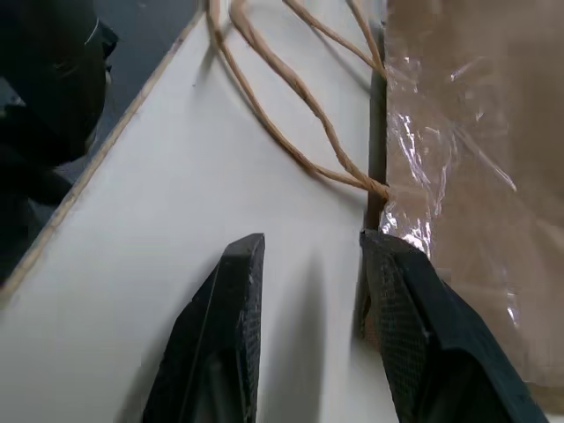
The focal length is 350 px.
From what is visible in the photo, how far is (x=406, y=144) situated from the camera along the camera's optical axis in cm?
15.5

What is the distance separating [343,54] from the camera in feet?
0.586

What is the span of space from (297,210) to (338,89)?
0.240 ft

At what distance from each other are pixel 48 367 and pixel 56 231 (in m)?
0.028

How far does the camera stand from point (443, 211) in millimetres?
138

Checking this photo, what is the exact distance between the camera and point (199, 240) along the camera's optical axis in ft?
0.320

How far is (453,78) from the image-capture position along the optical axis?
177mm

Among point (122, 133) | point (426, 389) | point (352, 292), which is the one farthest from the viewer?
point (352, 292)

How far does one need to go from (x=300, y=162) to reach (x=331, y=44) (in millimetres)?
80

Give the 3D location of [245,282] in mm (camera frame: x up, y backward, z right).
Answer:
(-14, -71, -7)

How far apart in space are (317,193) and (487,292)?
0.231 feet

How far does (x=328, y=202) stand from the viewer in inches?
5.21

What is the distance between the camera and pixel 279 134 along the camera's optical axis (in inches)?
5.06

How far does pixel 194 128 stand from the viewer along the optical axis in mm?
107

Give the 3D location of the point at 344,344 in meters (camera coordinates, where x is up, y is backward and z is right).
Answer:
(-0.044, -0.115, 0.021)

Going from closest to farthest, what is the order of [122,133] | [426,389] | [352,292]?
1. [426,389]
2. [122,133]
3. [352,292]

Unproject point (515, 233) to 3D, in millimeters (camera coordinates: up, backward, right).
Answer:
(-8, -139, 95)

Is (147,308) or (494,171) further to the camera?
(494,171)

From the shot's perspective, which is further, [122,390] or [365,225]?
[365,225]

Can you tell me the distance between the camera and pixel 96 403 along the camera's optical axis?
7.2 cm

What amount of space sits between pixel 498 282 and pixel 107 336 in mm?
129

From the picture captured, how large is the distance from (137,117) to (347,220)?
0.082 meters

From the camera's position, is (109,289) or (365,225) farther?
(365,225)
